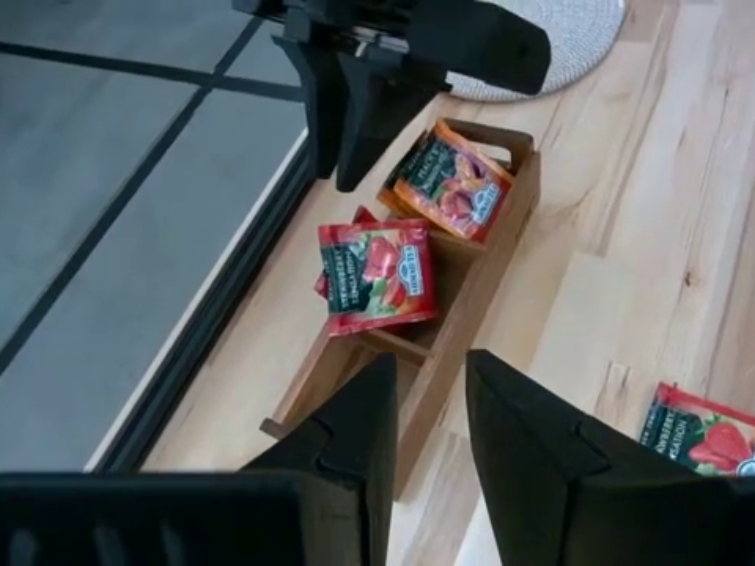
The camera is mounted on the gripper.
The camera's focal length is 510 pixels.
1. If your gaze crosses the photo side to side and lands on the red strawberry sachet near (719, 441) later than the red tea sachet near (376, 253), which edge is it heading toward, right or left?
Right.
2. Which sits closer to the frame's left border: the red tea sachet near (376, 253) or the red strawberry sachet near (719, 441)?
The red tea sachet.
